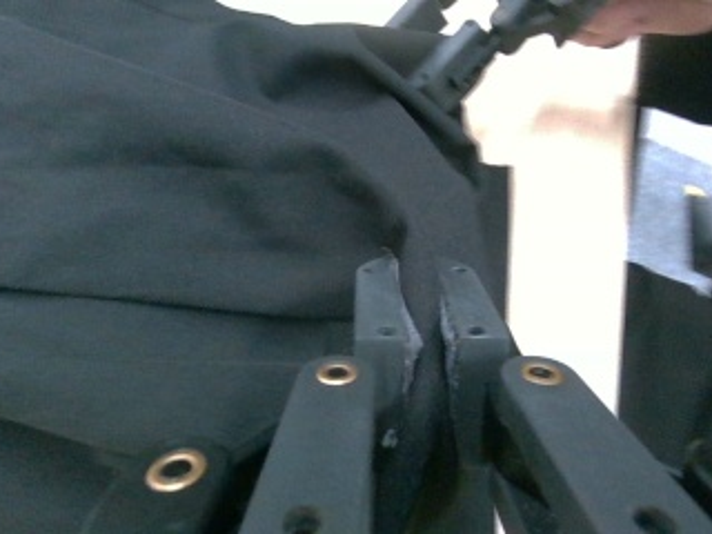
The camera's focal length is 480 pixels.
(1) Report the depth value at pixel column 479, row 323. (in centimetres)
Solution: approximately 8.1cm
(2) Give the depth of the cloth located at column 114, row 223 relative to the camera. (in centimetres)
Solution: approximately 17.0cm
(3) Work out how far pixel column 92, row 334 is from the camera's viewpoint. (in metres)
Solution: approximately 0.151m
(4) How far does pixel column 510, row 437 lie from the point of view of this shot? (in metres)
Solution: approximately 0.072m
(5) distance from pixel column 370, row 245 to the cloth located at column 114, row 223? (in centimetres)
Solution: approximately 9.0cm
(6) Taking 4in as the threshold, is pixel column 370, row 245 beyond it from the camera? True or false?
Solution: true
